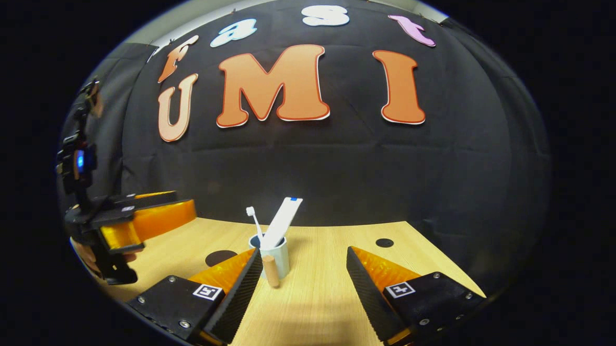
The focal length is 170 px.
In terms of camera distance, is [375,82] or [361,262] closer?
[361,262]

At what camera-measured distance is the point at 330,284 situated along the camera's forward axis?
26.2cm

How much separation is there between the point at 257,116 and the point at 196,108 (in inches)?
9.82

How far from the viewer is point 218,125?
0.457 metres

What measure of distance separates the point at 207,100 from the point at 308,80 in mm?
338

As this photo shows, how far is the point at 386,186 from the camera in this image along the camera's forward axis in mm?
480

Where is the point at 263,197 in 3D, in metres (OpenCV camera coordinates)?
(-0.143, 0.091, 0.521)

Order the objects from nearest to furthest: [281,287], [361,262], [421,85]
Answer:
[361,262] < [281,287] < [421,85]

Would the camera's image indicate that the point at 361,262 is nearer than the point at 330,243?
Yes

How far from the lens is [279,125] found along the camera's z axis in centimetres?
45.1

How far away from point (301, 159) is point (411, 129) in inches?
13.91

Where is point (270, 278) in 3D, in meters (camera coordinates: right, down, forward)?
(-0.065, 0.211, 0.233)

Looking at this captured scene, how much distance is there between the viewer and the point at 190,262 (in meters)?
0.284

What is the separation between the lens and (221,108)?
0.442 meters

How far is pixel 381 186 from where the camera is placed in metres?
0.481

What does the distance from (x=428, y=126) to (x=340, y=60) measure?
352 millimetres

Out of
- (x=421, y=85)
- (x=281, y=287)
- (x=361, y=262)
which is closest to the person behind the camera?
(x=361, y=262)

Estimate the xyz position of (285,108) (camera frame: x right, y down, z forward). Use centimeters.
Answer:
(-6.2, -20.5, 43.4)

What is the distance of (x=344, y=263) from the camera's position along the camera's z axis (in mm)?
334

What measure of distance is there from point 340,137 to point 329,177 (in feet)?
0.439

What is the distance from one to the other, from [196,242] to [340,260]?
0.422 m

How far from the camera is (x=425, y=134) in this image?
418 millimetres

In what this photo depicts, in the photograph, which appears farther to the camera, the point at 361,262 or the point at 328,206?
the point at 328,206
